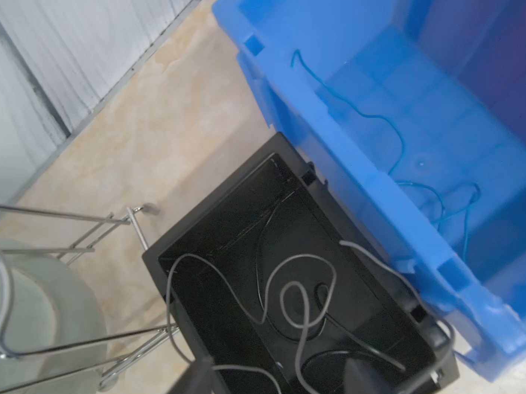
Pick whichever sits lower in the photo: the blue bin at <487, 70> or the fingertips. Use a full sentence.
The fingertips are lower in the photo.
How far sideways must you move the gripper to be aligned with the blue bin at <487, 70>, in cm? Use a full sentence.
In the left-right direction, the blue bin at <487, 70> is displaced from the claw by 14.9 cm to the right.
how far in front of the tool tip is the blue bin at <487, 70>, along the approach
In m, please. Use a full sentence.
Along where the gripper points, the separation between its tips and the blue bin at <487, 70> is 0.137 m.
